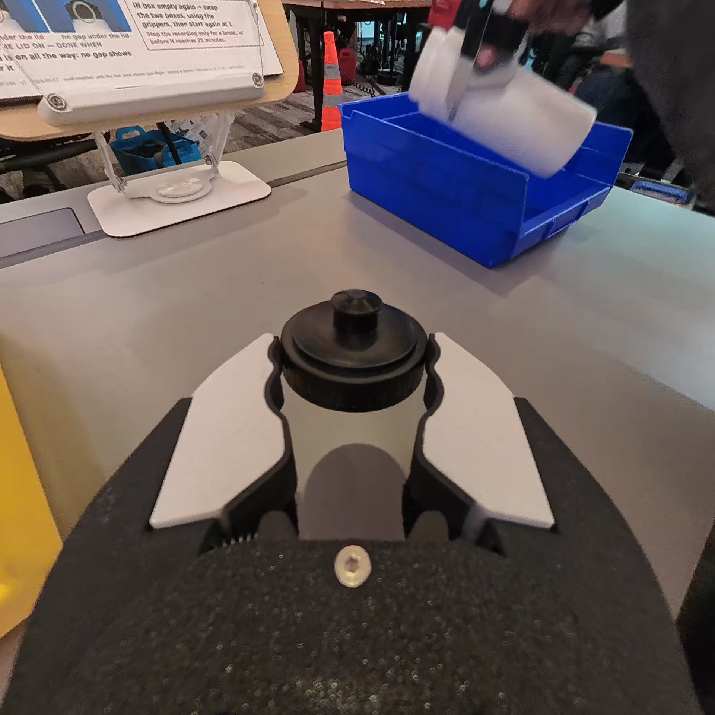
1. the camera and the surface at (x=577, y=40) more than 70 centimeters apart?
yep
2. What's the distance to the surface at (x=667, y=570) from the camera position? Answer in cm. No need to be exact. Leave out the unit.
17
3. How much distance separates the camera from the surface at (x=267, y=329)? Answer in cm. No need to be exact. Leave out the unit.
28
